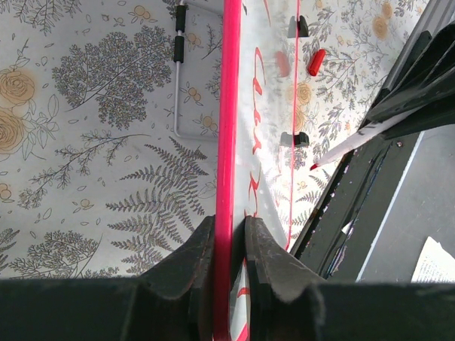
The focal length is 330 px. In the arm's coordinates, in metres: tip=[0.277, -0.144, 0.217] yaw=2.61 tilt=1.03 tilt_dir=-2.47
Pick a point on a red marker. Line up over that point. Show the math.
Red marker: at (319, 56)
Going straight down, the gripper lands at: (132, 212)
Gap right in the picture ≈ 0.247 m
Gap up in the picture ≈ 0.215 m
Picture right, in the arm's axes = (cos(yaw), sin(yaw)) = (cos(2.61), sin(2.61)) = (-0.862, 0.507)
Picture up, in the arm's axes = (-sin(yaw), cos(yaw)) = (-0.507, -0.862)
Move = gap right × picture right + gap up × picture up = 0.247 × (-0.862, 0.507) + 0.215 × (-0.507, -0.862) = (-0.322, -0.060) m
New position = tip + move = (0.277, -0.144) + (-0.322, -0.060) = (-0.045, -0.204) m
Length of the move = √((-0.322)² + (-0.060)²) = 0.328 m
Lined up to begin with (within 0.02 m)? 0.328 ≥ 0.02, so no
